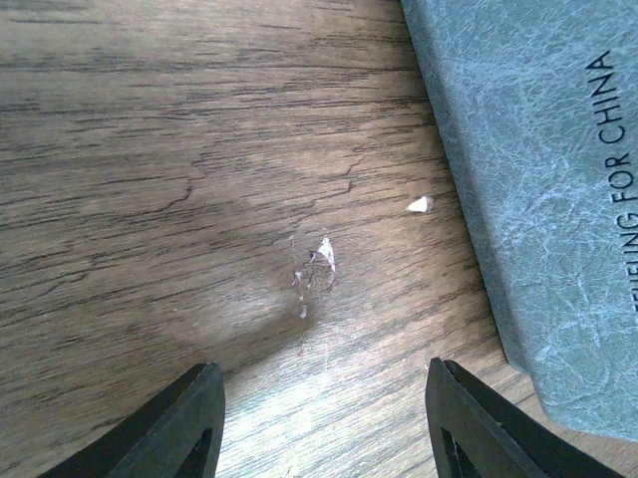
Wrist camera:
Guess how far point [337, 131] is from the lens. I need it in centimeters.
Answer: 10.9 cm
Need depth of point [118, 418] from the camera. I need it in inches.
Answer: 3.5 in
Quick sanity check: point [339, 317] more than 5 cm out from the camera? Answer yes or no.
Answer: yes
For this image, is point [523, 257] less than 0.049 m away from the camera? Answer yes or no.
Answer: no
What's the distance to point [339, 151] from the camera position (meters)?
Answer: 0.110 m
